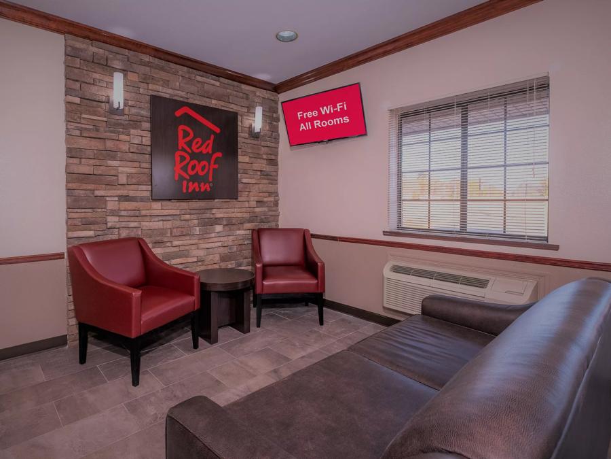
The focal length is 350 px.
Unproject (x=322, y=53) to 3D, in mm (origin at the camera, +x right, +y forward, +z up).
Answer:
(182, 3725, 1847)

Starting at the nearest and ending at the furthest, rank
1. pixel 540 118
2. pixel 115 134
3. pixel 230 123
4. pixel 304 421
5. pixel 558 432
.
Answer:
1. pixel 558 432
2. pixel 304 421
3. pixel 540 118
4. pixel 115 134
5. pixel 230 123

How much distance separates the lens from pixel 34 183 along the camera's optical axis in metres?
2.96

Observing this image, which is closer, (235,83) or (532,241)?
(532,241)

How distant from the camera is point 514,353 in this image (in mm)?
843

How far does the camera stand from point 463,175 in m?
3.14

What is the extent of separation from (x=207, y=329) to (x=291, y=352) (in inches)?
32.7

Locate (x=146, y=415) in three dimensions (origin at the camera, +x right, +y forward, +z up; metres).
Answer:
(-0.97, 2.16, -1.13)

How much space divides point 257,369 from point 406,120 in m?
2.68

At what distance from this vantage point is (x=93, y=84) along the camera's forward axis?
10.4 ft

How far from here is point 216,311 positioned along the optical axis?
3.30 m

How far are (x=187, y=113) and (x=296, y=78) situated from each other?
1.45 metres

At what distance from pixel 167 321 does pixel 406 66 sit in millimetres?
3144

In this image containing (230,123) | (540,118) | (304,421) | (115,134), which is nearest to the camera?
(304,421)

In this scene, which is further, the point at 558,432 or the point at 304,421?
the point at 304,421

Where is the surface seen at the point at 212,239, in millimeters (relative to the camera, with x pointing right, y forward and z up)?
(-1087, 4129, -119)

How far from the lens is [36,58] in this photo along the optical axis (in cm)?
294

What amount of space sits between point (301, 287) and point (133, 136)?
7.32 ft

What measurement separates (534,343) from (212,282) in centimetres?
269

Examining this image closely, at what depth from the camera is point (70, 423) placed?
6.84ft

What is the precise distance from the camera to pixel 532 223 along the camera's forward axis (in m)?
2.74

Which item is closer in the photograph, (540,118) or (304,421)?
(304,421)

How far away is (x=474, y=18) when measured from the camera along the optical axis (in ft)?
9.48
